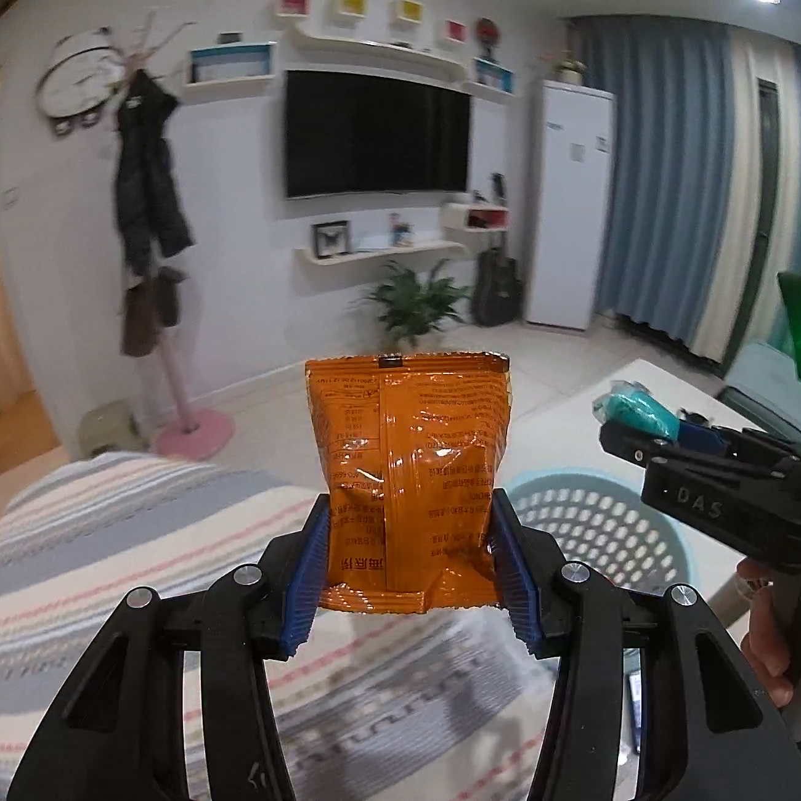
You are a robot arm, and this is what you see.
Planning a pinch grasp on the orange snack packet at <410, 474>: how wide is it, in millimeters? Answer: About 49mm.
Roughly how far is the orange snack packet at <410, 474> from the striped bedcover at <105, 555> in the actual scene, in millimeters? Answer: About 306mm.
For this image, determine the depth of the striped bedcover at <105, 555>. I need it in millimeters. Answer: About 224mm.
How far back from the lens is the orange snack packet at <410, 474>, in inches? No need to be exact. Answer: About 4in.
